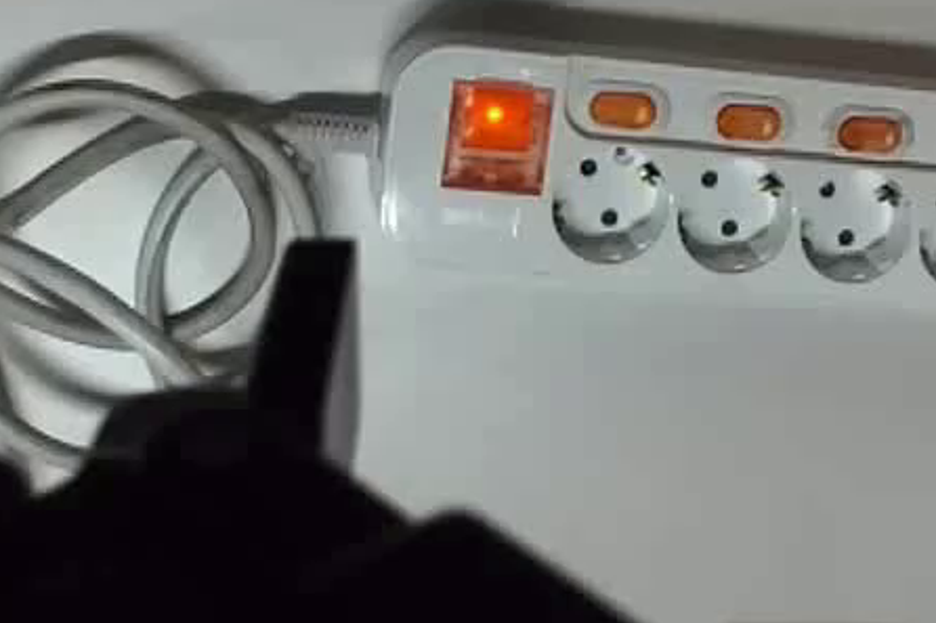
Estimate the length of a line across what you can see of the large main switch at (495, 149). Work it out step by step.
Real size ≈ 3.6 cm
Opposite edges: (491, 192), (502, 81)
Size in the image = √((502 - 491)² + (192 - 81)²) = 112 px
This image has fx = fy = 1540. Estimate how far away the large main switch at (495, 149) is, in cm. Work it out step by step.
Depth = focal length · real size / size in the image = 1540 · 3.6 / 112 = 49.5 cm
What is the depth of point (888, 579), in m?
0.590
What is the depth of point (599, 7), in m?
0.525
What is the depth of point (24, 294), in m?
0.507
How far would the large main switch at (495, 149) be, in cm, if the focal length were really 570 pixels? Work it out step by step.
Depth = focal length · real size / size in the image = 570 · 3.6 / 112 = 18.3 cm
